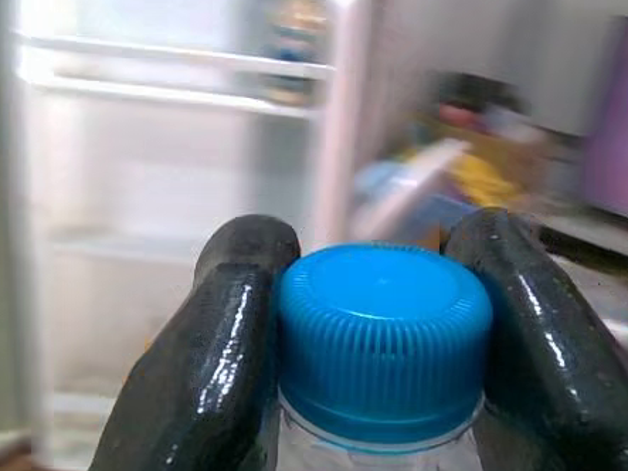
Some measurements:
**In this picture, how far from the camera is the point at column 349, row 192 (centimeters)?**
Roughly 73.3 cm.

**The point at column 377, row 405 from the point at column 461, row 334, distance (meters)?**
Roughly 0.013 m.

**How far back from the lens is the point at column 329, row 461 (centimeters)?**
Roughly 7.8 cm.

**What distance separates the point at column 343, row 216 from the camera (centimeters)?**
Roughly 74.4 cm.

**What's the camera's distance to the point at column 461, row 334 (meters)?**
Roughly 0.069 m.

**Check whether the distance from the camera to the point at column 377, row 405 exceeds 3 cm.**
Yep.

